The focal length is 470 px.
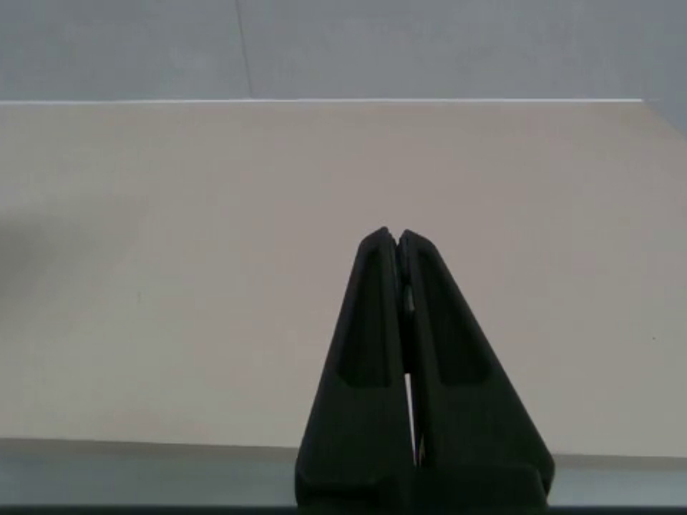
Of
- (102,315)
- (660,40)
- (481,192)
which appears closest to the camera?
(102,315)

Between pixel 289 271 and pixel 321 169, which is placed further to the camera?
pixel 321 169

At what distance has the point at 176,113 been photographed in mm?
696

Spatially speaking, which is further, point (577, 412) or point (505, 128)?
point (505, 128)

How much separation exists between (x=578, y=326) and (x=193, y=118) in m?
0.573

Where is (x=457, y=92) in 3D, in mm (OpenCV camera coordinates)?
(181, -264, 736)

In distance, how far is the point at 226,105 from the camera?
0.712m

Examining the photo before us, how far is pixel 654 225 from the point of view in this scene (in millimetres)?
472

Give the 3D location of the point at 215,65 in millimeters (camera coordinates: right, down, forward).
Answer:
(-202, -303, 741)

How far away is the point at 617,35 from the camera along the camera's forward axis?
667 millimetres

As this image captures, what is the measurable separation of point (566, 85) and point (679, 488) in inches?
24.15

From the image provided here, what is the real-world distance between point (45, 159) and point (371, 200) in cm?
42.9

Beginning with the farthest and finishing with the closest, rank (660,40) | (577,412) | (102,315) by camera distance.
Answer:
1. (660,40)
2. (102,315)
3. (577,412)

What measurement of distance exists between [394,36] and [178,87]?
0.357m

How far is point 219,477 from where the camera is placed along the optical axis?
31.1 cm

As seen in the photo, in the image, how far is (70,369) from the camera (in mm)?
368

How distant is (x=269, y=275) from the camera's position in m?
0.433

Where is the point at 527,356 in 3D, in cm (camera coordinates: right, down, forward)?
(14.2, 7.7, 35.5)

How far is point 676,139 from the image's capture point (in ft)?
2.017

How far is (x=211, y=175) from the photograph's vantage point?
1.851 ft

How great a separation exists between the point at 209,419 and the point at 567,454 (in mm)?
244

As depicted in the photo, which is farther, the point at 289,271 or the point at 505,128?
the point at 505,128

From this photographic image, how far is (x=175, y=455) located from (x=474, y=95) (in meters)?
0.658
